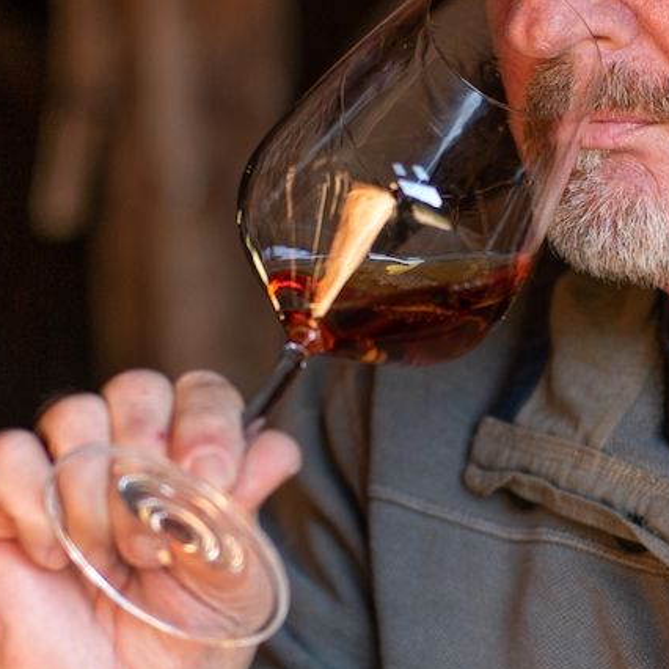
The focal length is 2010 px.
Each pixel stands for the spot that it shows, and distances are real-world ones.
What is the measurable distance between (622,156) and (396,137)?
0.25 meters

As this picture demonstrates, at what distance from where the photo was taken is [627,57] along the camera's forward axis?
4.73ft

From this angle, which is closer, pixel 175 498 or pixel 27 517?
pixel 175 498

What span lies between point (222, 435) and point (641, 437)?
561 mm

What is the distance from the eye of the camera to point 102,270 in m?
3.56

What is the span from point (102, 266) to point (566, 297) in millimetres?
1939

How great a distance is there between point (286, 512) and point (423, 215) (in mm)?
664

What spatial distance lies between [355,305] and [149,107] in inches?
85.8

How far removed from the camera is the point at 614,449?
1577 millimetres

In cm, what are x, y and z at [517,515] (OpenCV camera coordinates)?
(15, 15, 163)

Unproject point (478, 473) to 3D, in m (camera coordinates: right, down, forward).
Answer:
(0.12, 0.11, 1.65)

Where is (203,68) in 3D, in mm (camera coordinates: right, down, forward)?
(-219, -443, 3350)

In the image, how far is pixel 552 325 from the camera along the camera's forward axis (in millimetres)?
1710

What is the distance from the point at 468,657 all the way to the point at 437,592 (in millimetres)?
62

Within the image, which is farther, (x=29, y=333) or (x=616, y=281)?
(x=29, y=333)

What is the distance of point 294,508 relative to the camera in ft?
6.05

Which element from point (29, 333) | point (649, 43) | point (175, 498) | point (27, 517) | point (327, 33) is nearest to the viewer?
point (175, 498)

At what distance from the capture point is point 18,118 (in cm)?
877

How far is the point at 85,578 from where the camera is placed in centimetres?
129

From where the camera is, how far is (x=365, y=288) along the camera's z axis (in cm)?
124

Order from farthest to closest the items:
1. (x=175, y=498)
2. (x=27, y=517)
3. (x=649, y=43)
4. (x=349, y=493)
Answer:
(x=349, y=493) → (x=649, y=43) → (x=27, y=517) → (x=175, y=498)

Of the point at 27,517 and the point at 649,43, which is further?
the point at 649,43

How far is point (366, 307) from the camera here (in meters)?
1.24
